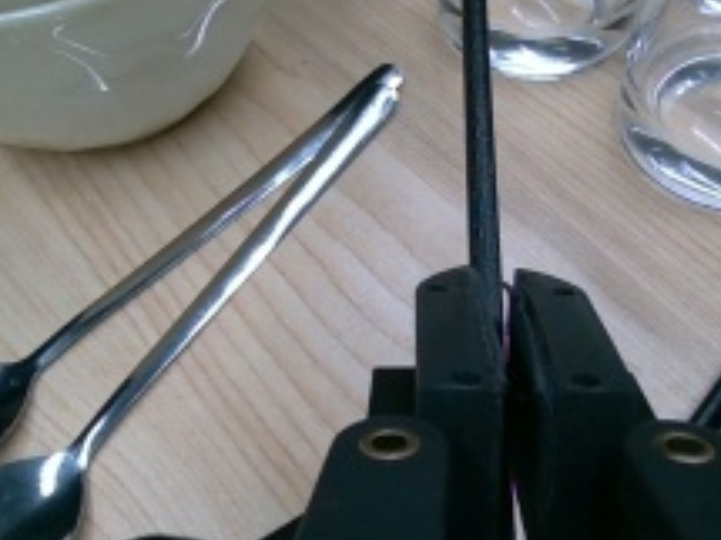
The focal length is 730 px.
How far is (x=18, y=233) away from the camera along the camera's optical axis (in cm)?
20.9

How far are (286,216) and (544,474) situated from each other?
139 millimetres

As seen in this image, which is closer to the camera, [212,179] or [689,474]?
[689,474]

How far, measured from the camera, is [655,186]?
0.197 metres

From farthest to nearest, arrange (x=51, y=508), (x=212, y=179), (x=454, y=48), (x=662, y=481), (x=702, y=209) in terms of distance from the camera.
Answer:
(x=454, y=48) > (x=212, y=179) > (x=702, y=209) > (x=51, y=508) > (x=662, y=481)

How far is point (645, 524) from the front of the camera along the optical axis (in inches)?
2.46

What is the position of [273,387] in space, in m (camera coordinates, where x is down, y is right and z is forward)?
(0.028, -0.020, 0.176)

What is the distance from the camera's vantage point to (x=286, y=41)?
243 millimetres

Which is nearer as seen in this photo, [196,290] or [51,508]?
[51,508]

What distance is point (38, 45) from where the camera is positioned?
16.6cm

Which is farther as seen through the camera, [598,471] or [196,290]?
[196,290]

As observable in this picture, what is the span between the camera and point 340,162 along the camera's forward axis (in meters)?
0.212

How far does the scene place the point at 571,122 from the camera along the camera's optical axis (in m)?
0.214

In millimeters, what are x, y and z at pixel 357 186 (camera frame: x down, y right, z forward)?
(-23, 0, 207)

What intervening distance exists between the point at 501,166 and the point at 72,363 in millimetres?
124

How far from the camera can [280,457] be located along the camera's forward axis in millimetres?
166

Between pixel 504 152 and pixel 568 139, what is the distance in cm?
2.0

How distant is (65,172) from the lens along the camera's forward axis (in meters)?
0.220

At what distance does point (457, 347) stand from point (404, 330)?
9.8 centimetres

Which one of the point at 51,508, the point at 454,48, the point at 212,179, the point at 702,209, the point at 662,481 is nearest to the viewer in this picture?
the point at 662,481

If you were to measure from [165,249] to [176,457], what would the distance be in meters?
0.058

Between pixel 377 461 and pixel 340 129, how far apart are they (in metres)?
0.162

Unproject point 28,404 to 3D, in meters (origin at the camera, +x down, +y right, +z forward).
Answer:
(0.032, -0.078, 0.180)
